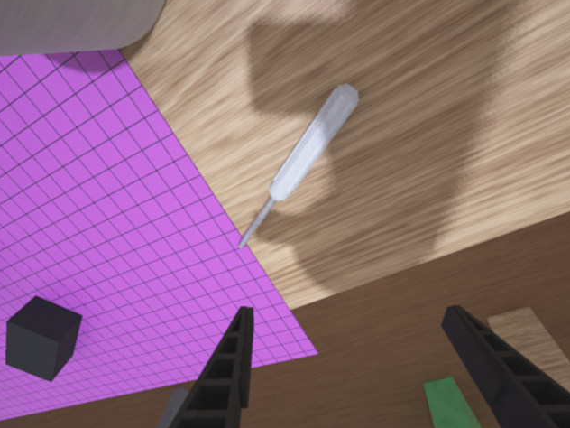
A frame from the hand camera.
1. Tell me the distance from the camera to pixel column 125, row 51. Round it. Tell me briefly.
About 16 cm.
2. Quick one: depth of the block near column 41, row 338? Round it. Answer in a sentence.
The block near column 41, row 338 sits about 25 cm away.
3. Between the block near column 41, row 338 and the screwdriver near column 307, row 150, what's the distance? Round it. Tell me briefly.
27 cm
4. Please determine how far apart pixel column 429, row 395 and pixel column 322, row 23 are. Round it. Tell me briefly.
Around 195 cm, point to point.
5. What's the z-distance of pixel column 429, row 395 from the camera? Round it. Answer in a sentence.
Its depth is about 162 cm.
